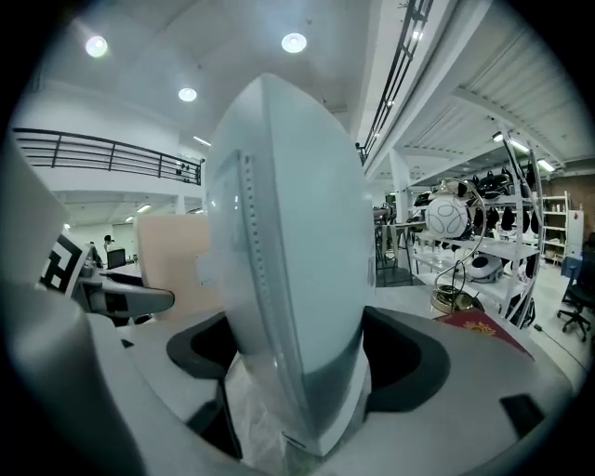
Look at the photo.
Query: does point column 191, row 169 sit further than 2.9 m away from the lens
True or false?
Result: True.
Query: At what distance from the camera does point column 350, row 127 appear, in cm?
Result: 566.5 cm or so.
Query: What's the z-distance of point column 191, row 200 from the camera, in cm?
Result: That's 419.4 cm.
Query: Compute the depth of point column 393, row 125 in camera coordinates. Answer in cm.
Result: Close to 173.3 cm.
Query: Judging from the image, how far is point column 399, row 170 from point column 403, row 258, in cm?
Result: That's roughly 163.1 cm.
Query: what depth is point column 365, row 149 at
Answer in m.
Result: Depth: 4.328 m.
